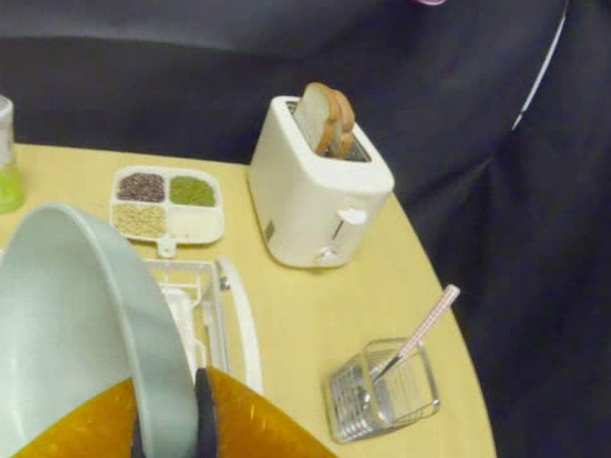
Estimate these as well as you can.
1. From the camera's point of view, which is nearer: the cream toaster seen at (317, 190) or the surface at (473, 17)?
Closer: the cream toaster seen at (317, 190)
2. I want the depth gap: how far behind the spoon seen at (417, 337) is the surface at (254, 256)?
Roughly 0.211 m farther from the camera.
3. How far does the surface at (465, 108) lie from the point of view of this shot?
Looks like 0.858 m.
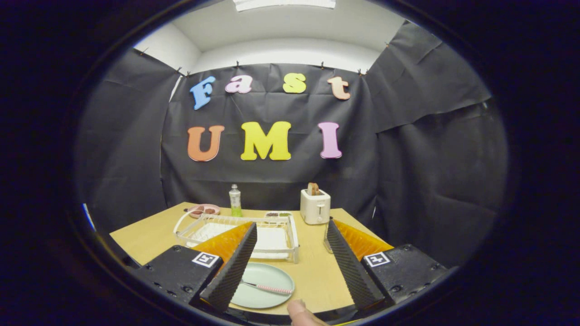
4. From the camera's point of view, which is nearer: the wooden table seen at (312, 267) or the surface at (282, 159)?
Closer: the wooden table seen at (312, 267)
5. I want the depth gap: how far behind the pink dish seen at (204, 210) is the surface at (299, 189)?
Roughly 0.285 m farther from the camera.
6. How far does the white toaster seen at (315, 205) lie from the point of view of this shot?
Looks like 0.665 m.
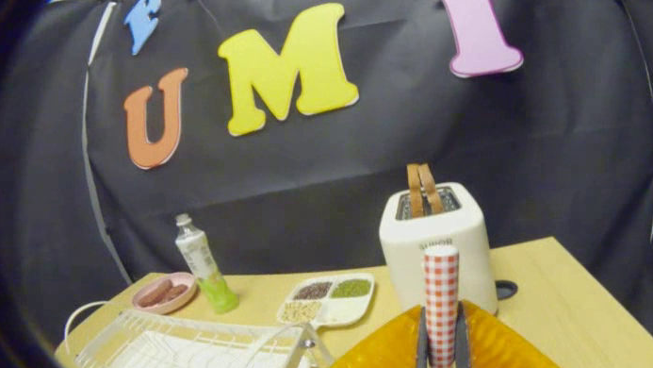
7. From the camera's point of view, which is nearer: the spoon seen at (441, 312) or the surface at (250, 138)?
Closer: the spoon seen at (441, 312)
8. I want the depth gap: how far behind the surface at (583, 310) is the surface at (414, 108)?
Roughly 0.342 m farther from the camera.
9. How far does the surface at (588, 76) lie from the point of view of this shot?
Looks like 0.441 m.
